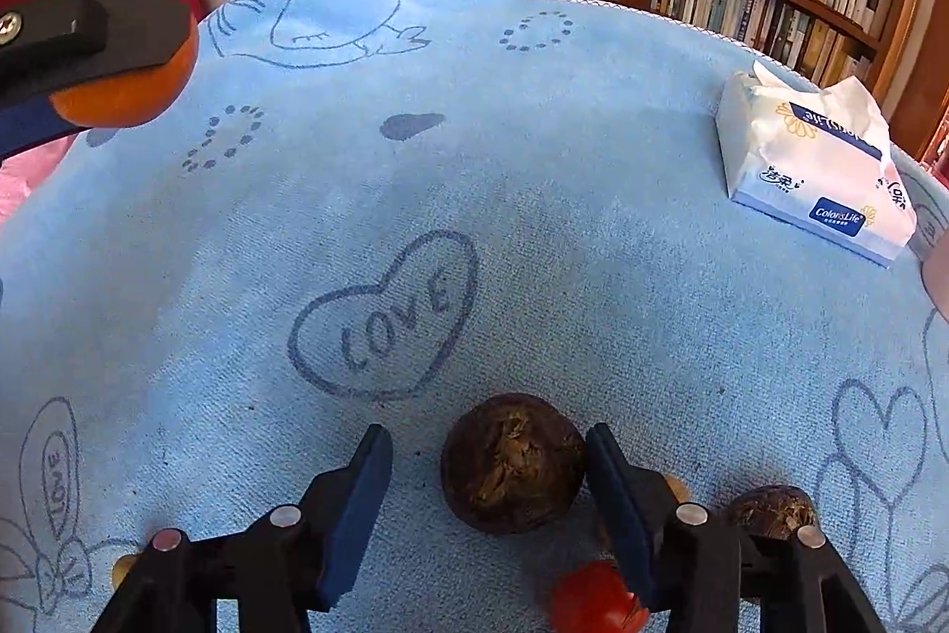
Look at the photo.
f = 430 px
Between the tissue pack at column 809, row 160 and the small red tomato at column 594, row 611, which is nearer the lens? The small red tomato
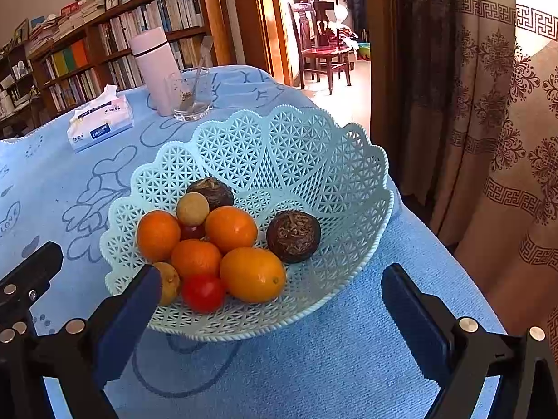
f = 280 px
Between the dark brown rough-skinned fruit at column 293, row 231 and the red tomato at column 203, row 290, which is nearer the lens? The red tomato
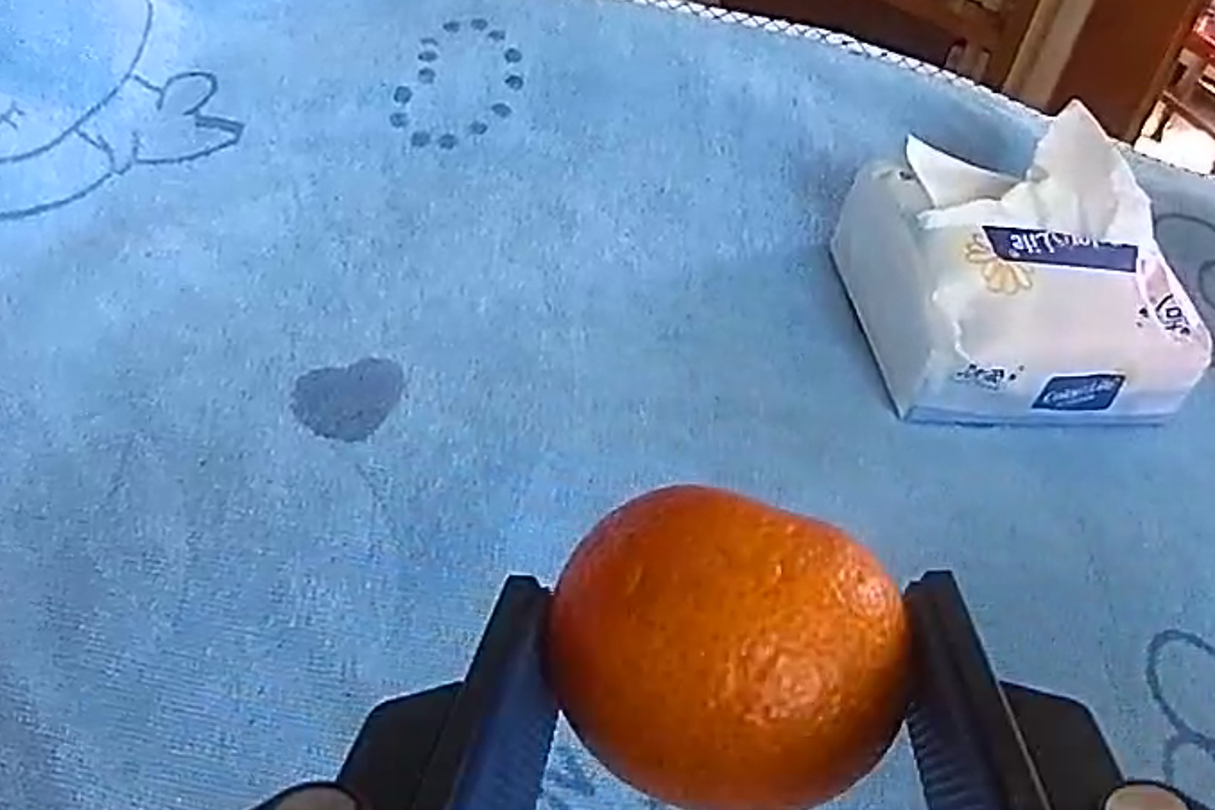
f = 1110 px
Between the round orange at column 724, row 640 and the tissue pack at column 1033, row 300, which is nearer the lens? The round orange
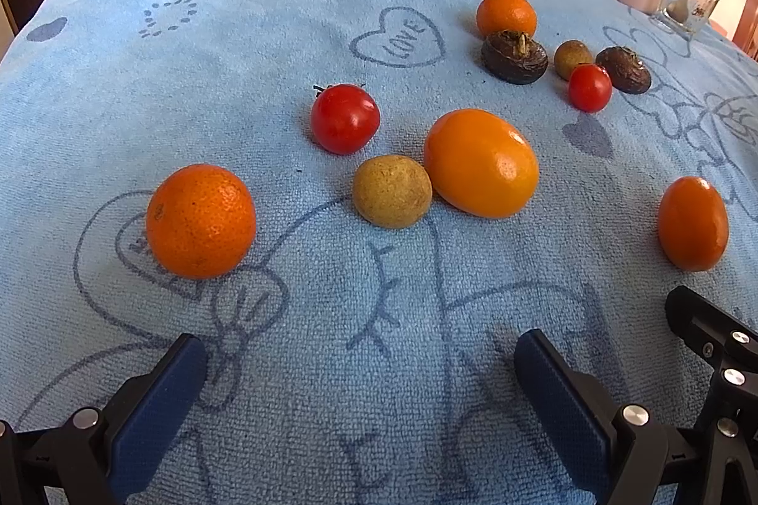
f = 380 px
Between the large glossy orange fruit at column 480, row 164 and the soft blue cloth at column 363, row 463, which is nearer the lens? The soft blue cloth
